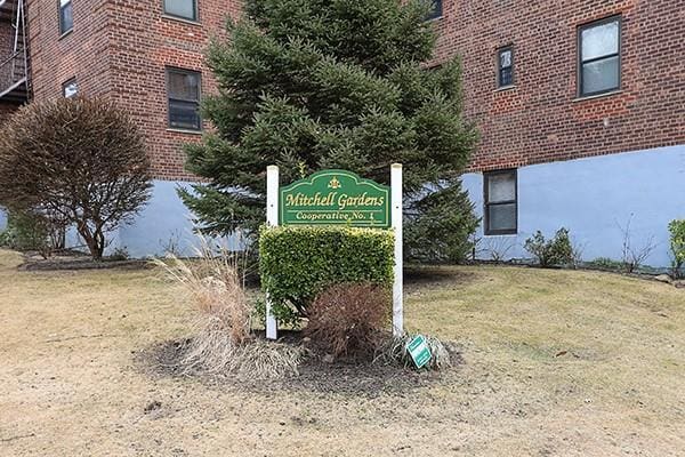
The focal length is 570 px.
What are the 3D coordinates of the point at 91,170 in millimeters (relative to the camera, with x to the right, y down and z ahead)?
(-4684, -1078, 10742)

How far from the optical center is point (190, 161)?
9211 mm

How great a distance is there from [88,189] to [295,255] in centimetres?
728

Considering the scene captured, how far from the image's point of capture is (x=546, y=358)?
233 inches

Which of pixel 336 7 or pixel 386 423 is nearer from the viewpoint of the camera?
pixel 386 423

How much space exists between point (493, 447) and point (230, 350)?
2.50 metres

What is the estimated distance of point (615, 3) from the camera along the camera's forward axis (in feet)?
38.4

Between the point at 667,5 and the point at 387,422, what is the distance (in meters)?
10.7

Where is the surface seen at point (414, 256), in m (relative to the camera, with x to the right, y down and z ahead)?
(1.15, 0.44, 9.14)

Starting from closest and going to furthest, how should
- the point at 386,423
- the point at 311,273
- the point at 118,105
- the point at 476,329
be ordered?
the point at 386,423, the point at 311,273, the point at 476,329, the point at 118,105

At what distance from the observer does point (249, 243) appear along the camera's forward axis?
8.88 m

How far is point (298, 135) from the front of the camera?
27.7ft

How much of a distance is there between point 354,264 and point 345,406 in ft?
4.37

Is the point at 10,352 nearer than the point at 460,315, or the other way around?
the point at 10,352

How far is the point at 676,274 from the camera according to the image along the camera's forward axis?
10672mm

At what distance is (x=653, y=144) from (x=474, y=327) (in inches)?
273

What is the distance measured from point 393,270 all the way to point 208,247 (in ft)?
6.35

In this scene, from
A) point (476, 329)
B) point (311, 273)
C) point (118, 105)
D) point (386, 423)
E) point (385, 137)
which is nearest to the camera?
point (386, 423)

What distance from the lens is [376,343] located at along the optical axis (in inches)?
210

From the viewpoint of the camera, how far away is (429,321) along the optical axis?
6.94m

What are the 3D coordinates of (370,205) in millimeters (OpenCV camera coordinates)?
(272, -227, 5586)

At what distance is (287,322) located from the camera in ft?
17.9

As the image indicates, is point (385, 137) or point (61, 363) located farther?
point (385, 137)
